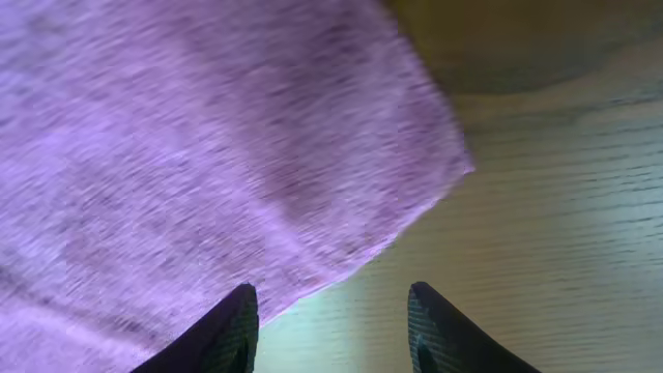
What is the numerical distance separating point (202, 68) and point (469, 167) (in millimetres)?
93

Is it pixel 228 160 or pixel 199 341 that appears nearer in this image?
pixel 199 341

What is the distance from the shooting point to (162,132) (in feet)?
0.354

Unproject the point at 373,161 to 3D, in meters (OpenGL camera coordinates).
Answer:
(0.015, 0.008, -0.115)

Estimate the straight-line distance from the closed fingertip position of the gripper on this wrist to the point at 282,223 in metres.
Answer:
0.042

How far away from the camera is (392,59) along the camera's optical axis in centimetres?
9.8

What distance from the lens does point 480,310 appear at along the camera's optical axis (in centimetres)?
15.6

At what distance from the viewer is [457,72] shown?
100 mm

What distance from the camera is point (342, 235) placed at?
0.432 ft

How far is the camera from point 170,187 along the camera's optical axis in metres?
0.119

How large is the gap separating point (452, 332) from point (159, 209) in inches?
4.18

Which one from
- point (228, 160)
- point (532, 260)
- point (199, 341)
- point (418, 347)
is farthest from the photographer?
point (532, 260)

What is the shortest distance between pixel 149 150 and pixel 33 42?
4.1 centimetres

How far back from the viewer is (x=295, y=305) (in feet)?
0.499

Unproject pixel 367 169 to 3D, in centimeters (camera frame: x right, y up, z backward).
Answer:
(1.3, 0.5, -11.7)

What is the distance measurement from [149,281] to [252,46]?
0.108 metres

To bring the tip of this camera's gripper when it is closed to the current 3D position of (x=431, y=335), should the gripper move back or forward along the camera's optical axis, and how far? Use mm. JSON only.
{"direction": "back", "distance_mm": 20}

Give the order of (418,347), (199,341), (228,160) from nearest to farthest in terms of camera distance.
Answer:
(199,341) < (418,347) < (228,160)

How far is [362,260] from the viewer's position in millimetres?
138

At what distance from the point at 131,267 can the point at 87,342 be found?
0.060 meters

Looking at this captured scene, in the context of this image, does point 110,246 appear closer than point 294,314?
Yes

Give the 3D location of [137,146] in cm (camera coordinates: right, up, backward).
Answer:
(-6.3, 1.3, -11.1)

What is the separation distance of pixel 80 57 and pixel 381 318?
5.99 inches

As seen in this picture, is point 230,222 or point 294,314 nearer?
point 230,222

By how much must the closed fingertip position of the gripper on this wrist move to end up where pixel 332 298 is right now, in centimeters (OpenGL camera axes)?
(0.2, -1.6, -5.5)

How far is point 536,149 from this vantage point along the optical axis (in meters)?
0.114

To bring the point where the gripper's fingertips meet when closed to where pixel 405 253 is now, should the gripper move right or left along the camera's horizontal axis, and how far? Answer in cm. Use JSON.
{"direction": "right", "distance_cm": 3.2}
